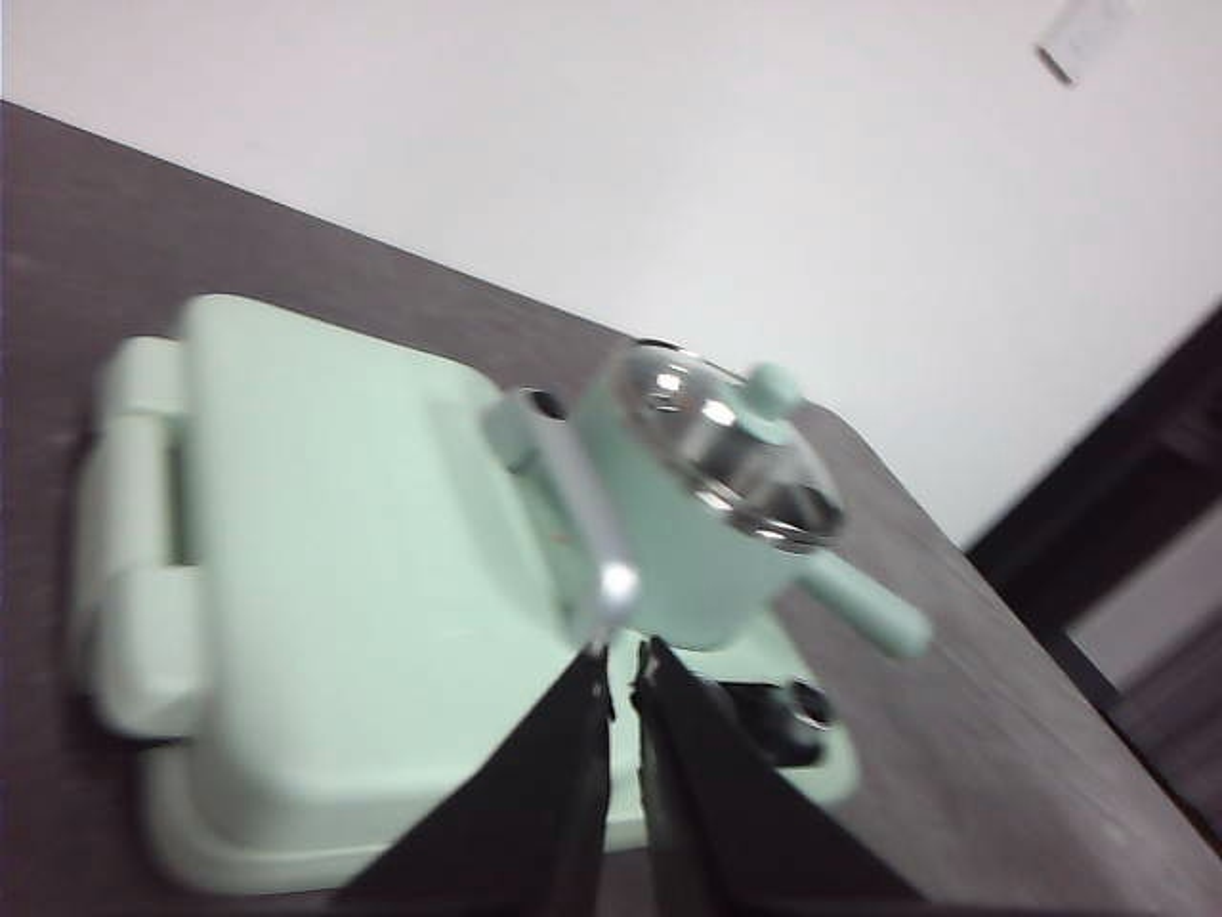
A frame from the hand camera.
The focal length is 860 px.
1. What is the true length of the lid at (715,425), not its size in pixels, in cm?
My estimate is 15.4 centimetres.
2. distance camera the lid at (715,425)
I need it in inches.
About 17.9 inches.
